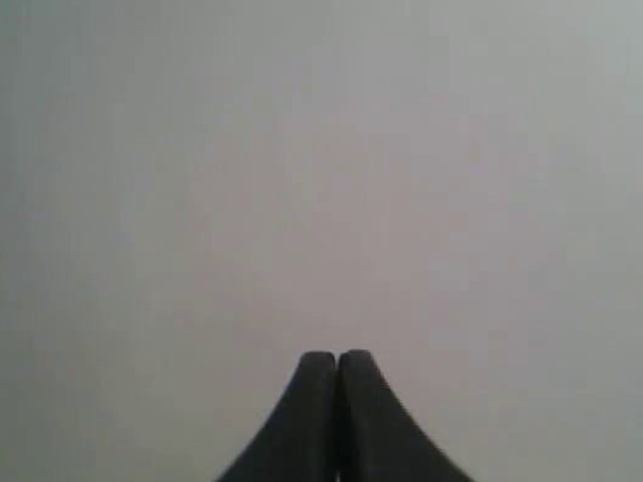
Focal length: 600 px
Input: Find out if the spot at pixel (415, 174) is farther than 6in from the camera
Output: yes
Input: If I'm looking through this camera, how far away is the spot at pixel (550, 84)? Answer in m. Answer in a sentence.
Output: In camera coordinates, the spot at pixel (550, 84) has a depth of 0.356m.
